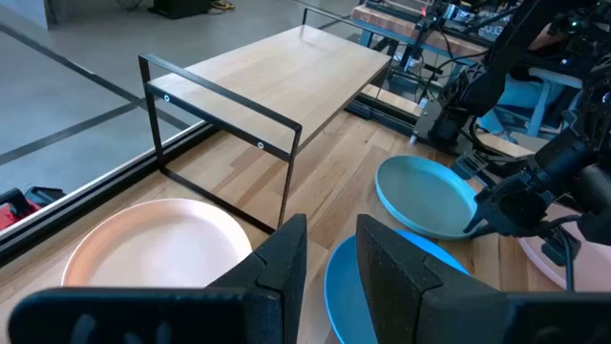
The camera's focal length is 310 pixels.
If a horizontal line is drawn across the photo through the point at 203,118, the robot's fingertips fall below it.
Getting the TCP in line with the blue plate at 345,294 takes 33 mm right and 197 mm down.
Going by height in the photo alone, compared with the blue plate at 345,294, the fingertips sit higher.
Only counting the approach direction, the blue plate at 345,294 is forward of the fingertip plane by 192 mm.
